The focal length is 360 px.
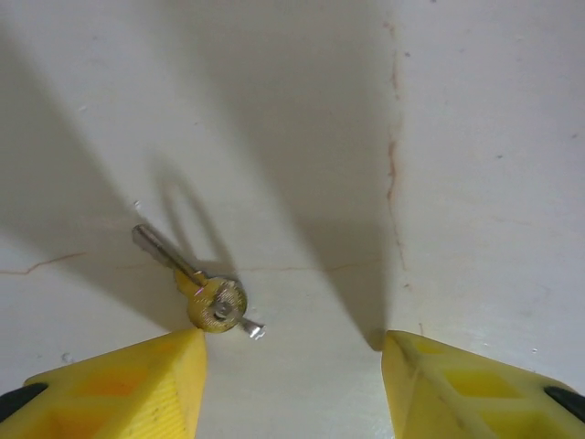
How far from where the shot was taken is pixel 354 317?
9.3 cm

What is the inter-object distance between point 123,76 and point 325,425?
105 millimetres

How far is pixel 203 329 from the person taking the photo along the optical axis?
0.092 meters

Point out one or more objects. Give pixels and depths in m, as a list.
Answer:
- key (187,273): 0.089 m

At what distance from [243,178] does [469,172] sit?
0.051m

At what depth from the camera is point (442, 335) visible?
94 mm

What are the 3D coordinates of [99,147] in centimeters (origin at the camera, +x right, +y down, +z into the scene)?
(-4.3, -1.6, 8.1)

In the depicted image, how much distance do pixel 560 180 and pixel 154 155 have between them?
0.093 meters

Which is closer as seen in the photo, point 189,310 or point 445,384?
point 445,384

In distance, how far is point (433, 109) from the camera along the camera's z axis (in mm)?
77

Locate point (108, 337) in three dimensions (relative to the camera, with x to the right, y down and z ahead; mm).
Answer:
(-49, 32, 96)

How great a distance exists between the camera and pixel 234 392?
0.101 metres

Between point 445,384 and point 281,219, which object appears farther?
point 281,219

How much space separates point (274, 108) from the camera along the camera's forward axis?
0.078 meters

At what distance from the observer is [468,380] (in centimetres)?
7.2

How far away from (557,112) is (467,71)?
2.2cm

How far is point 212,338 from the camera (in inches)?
3.76
